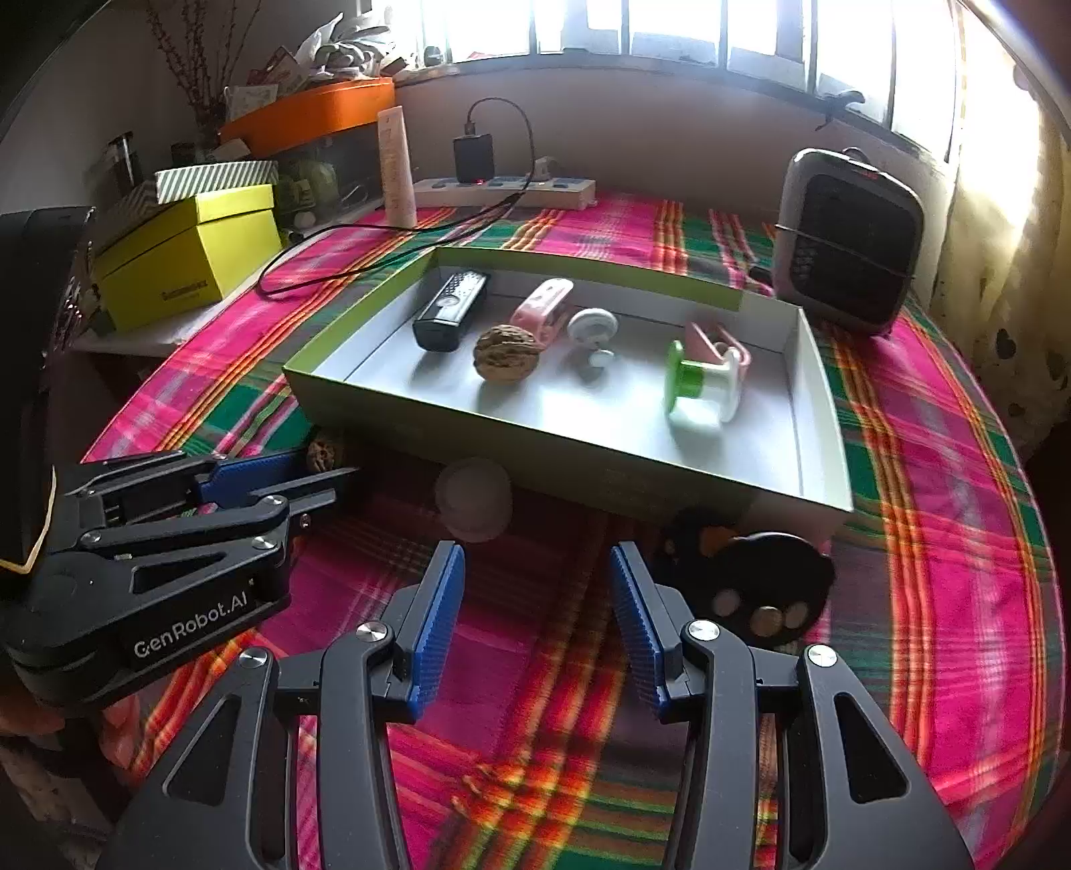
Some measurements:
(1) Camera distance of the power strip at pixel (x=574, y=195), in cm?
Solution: 39.8 cm
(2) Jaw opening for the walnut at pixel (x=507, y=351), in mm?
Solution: 31 mm
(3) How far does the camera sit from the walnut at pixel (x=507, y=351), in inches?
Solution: 7.2 in
